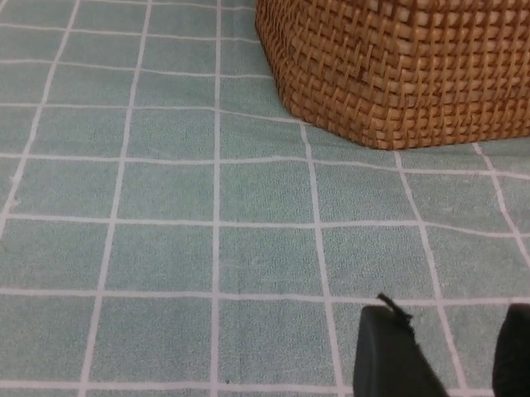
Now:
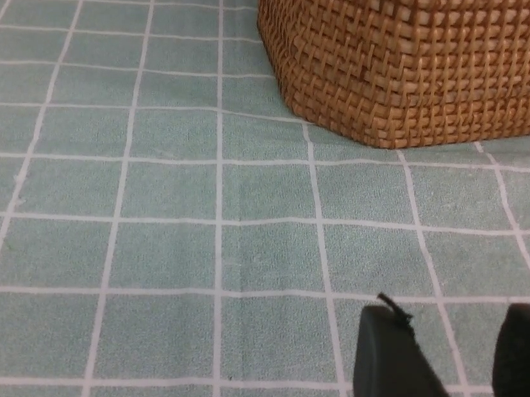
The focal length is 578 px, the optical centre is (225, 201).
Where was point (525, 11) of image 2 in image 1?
[524, 12]
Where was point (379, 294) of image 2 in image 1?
[378, 294]
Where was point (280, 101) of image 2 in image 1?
[278, 101]
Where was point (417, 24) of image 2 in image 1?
[416, 24]
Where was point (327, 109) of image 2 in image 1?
[325, 110]
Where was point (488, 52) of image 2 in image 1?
[486, 53]
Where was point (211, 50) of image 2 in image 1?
[209, 50]
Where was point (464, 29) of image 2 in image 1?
[463, 30]
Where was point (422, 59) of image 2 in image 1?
[421, 60]
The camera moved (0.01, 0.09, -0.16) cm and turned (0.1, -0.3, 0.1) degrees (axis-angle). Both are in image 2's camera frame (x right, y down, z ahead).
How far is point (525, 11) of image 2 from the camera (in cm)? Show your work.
Match in image 1: (524, 12)
Lens distortion: small
Corrected for the turn = (524, 12) rotated by (-0.1, 0.3, -0.1) degrees = (527, 12)
Parallax in x = 527 - 525 = 2 px, too small to triangulate
Depth ≈ 26.8 cm
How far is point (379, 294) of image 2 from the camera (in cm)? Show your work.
Match in image 1: (378, 294)
Lens distortion: small
Corrected for the turn = (378, 294) rotated by (-0.1, 0.3, -0.1) degrees = (381, 295)
Parallax in x = 381 - 379 = 2 px, too small to triangulate
Depth ≈ 24.6 cm
